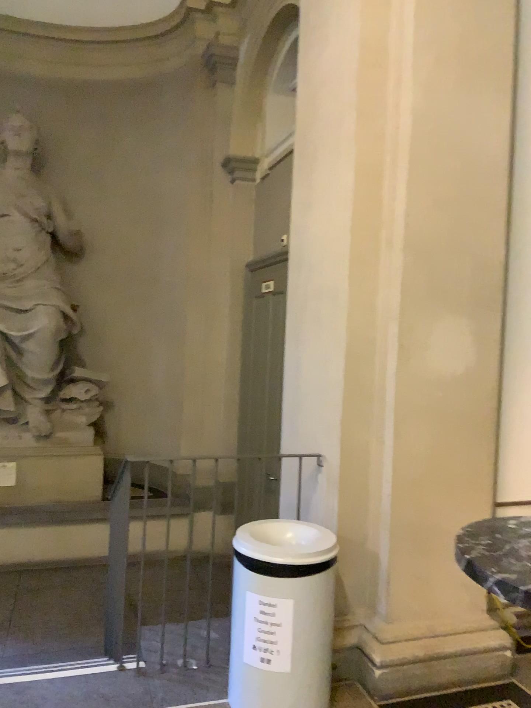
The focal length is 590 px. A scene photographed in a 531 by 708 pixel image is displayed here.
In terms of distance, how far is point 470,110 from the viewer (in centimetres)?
277

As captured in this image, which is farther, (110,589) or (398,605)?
(110,589)

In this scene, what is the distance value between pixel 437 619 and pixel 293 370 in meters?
1.46

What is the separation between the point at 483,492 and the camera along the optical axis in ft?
9.44

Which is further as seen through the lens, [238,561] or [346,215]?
[346,215]

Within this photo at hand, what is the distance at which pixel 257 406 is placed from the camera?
15.7ft

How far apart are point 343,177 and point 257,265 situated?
2119 millimetres

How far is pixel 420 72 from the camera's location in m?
2.67

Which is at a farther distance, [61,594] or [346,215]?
[61,594]

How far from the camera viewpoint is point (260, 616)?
2389 millimetres

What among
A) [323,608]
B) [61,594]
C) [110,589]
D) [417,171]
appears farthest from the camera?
[61,594]

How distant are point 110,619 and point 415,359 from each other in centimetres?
221

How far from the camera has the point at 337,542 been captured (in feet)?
9.57

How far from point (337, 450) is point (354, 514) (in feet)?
1.03

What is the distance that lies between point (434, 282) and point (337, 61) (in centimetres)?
127

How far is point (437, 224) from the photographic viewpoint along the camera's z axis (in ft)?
8.94

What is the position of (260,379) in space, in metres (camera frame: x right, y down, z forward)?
(-0.04, 0.26, 4.75)

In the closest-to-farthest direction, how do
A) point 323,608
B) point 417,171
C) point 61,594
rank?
point 323,608
point 417,171
point 61,594

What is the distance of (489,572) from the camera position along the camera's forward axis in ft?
4.03

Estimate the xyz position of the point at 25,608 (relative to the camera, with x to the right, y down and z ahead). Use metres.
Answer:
(-1.73, 1.90, 4.27)

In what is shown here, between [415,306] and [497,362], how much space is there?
567mm

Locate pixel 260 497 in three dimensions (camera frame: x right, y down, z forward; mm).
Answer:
(-35, 1206, 4691)

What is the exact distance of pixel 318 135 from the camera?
3203mm
